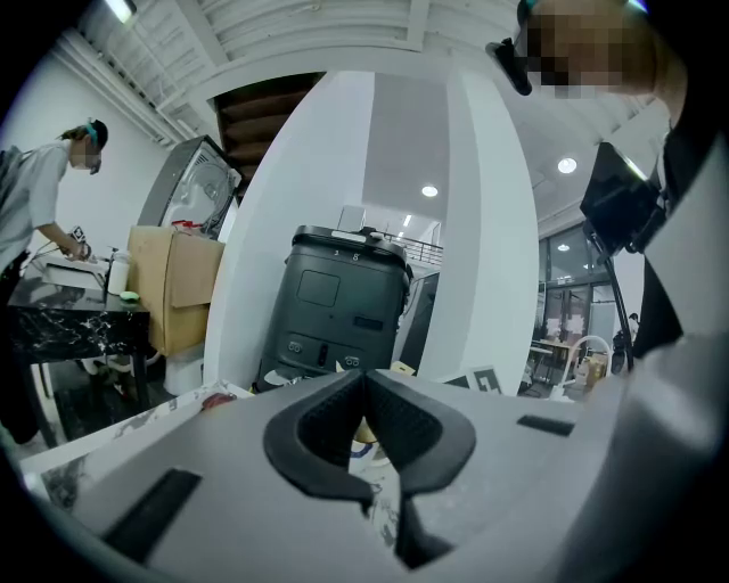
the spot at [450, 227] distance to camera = 55 cm.
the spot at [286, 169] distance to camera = 69 cm.
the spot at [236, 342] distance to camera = 64 cm.
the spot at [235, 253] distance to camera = 58 cm.
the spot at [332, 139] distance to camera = 106 cm.
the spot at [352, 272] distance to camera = 66 cm.
